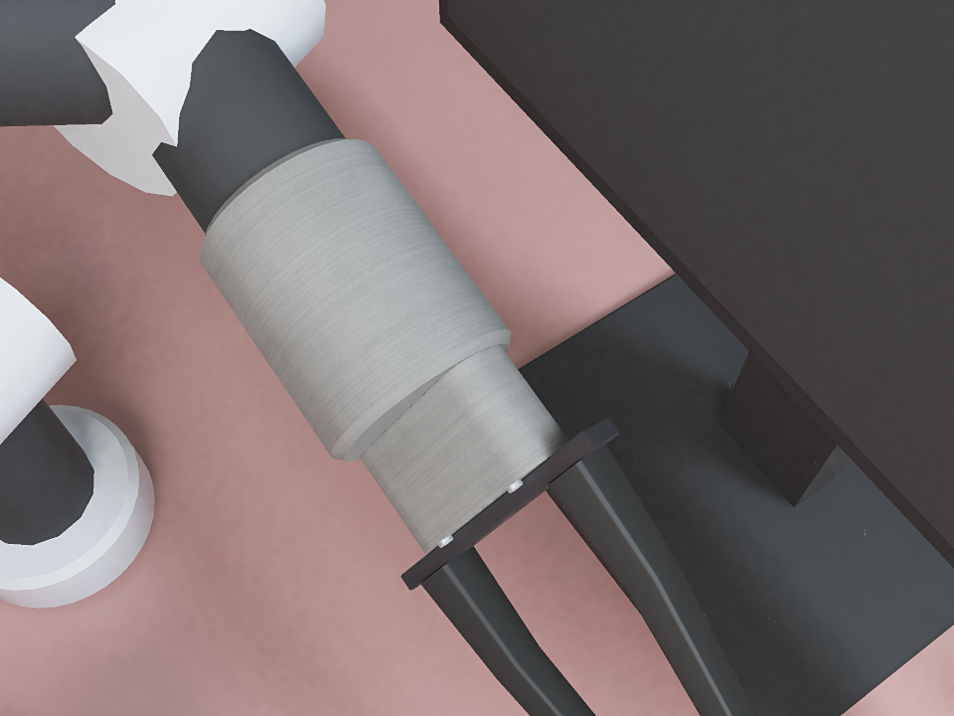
**Question:** What's the distance from my viewpoint to the surface at column 681, row 311? Round it.
**Answer:** Estimated at 22 in.

**Question:** Depth estimate for the surface at column 155, row 38, please. Round it.
**Answer:** About 12 in.

**Question:** What is the depth value of the surface at column 344, row 132? Round it.
**Answer:** 25 in, roughly.

**Question:** Of the two, the surface at column 22, row 528 and the surface at column 453, row 530, which one is farther back?
**Answer:** The surface at column 22, row 528 is more distant.

